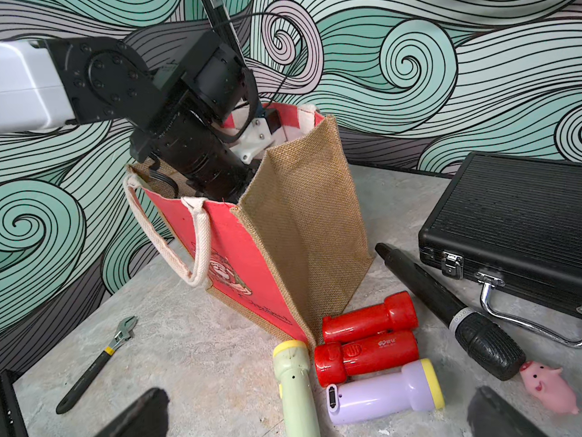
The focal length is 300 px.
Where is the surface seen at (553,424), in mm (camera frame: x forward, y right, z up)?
(268, 253, -185)

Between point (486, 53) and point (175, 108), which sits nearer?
point (175, 108)

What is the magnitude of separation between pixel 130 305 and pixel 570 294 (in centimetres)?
69.2

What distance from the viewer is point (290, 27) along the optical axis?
65.6cm

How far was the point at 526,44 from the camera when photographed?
41.2cm

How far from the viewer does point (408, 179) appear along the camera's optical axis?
59.0 centimetres

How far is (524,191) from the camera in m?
0.40

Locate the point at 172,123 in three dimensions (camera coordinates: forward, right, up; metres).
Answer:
(0.308, -0.114, 0.085)

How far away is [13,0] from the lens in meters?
0.53

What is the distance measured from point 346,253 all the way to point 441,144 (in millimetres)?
306

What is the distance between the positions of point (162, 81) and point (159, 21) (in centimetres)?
49.0

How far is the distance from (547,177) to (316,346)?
38.7 centimetres

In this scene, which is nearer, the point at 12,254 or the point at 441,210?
the point at 441,210

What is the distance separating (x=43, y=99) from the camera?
0.25m

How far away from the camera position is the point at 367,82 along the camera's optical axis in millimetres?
606

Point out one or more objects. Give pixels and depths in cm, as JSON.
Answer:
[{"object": "small wrench", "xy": [95, 367], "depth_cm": 50.9}, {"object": "tote bag", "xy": [245, 263], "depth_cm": 33.7}]

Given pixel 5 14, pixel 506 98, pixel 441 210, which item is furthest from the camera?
pixel 5 14

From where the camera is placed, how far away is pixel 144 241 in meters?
0.72
